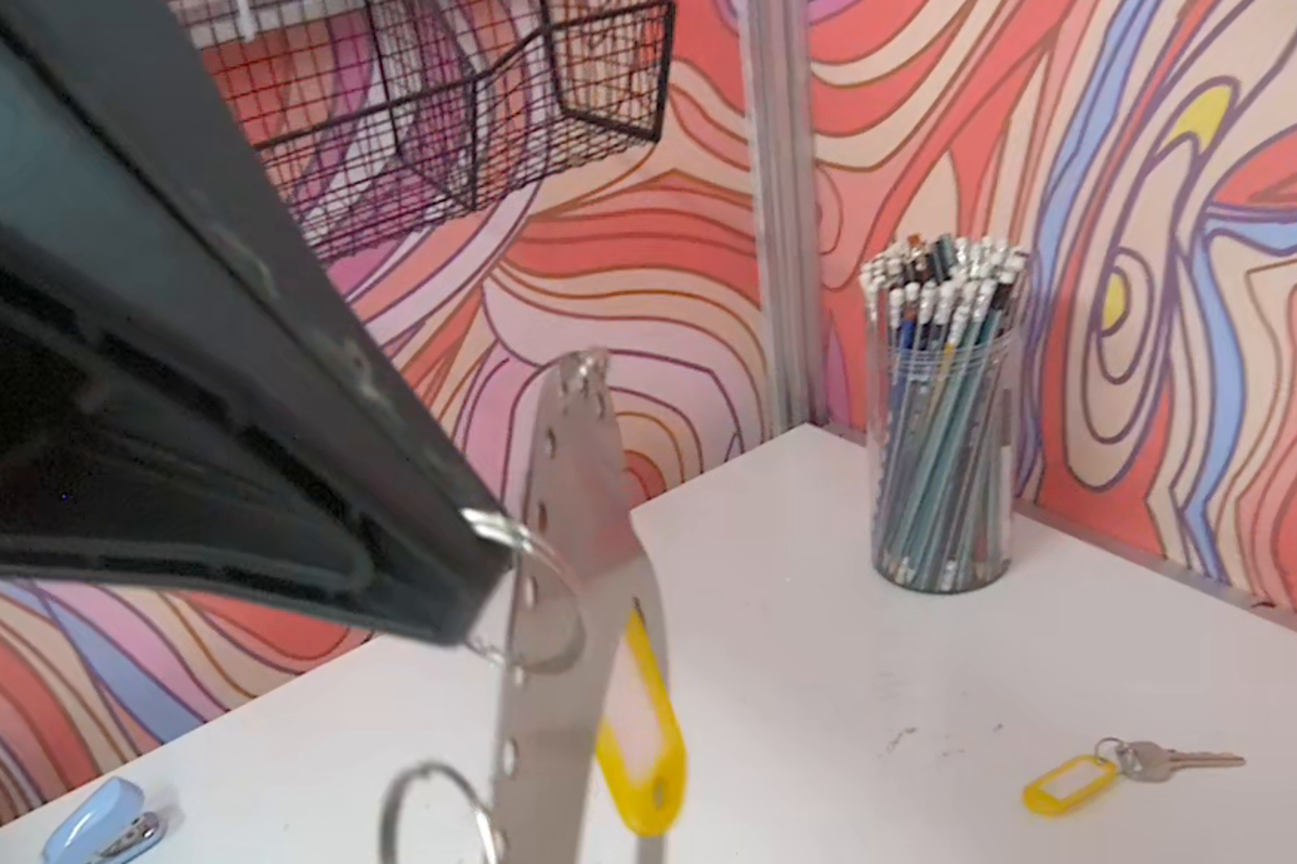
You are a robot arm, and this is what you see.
**Question:** For a two-finger grasp, how wide is the pencil cup (inches)? Roughly is fine. Leave out the unit.
**Answer:** 3

**Question:** Of the key at <1150, 765> and the blue stapler, which lies nearer to the camera?
**Answer:** key

**Question:** What's the distance from my viewpoint to the pencil cup (inches)? Roughly is fine. Leave out the unit.
**Answer:** 22

**Question:** From where this photo was taken, how far away is the yellow tag at <1051, 802> (inches)? Roughly is fine. Leave out the unit.
**Answer:** 19

